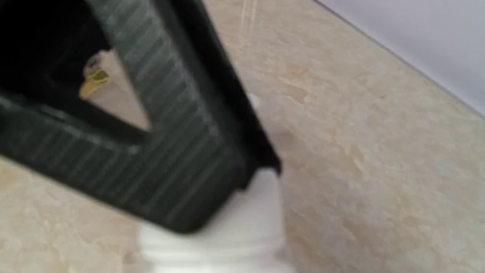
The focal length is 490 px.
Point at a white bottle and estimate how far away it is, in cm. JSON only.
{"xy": [229, 269], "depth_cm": 7.2}
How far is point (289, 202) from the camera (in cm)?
44.5
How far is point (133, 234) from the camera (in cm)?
39.9
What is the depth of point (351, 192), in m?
0.461
